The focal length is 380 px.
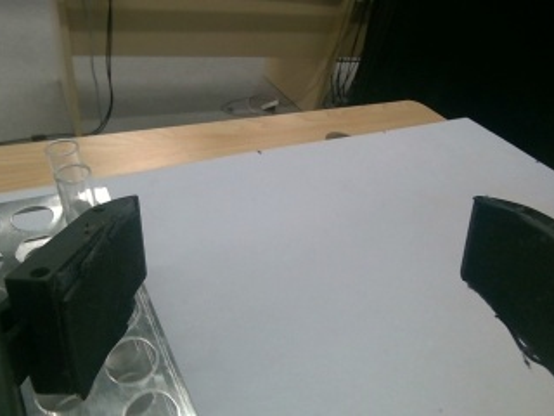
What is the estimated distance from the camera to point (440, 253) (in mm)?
350

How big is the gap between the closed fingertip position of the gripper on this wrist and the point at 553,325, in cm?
6.4

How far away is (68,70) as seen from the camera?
1.347 m

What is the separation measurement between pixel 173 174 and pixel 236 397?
214mm

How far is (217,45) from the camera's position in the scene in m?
1.542

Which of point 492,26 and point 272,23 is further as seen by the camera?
point 272,23

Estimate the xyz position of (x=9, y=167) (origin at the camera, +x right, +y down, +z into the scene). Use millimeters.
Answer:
(-255, -39, 347)

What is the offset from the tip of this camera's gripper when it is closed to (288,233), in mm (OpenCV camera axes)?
(3, 20, 216)

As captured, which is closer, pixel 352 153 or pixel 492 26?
pixel 352 153

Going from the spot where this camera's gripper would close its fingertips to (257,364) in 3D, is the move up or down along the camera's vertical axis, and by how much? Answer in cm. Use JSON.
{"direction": "down", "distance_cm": 9.5}

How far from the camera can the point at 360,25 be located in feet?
5.708

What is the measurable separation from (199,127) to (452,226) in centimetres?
31.2

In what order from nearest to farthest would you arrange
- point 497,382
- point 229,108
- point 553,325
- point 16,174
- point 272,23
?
point 553,325 → point 497,382 → point 16,174 → point 272,23 → point 229,108

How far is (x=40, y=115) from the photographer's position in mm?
1558

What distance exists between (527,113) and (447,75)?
330 mm

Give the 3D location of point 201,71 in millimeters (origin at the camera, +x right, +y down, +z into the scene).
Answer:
(-442, -794, 2179)

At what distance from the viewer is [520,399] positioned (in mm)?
254

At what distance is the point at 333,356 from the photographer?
0.248 metres

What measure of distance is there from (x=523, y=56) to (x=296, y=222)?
3.529ft

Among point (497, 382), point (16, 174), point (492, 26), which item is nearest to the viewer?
point (497, 382)

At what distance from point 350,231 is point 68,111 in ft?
5.461

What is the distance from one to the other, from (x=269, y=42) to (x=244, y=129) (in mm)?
1314

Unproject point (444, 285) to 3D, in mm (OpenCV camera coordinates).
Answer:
(140, 65, 320)

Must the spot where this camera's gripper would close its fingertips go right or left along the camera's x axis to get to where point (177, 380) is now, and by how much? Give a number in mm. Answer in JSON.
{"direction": "left", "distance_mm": 45}

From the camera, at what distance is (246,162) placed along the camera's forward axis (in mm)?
395

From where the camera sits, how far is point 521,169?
1.676 feet

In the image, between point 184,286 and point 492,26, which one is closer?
point 184,286
